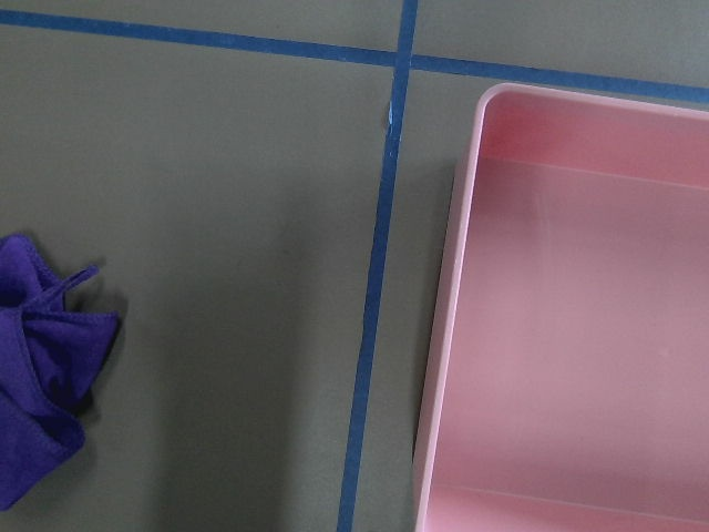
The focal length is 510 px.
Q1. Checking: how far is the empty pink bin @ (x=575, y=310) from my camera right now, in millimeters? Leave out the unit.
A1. 341

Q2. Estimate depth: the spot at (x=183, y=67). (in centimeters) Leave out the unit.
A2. 35.3

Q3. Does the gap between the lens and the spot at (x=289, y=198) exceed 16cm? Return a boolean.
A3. True

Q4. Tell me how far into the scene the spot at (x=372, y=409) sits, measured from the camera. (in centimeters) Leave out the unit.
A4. 34.8

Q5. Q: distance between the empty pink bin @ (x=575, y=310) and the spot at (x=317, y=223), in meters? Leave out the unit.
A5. 0.183

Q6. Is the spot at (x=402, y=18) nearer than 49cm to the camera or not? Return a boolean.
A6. True

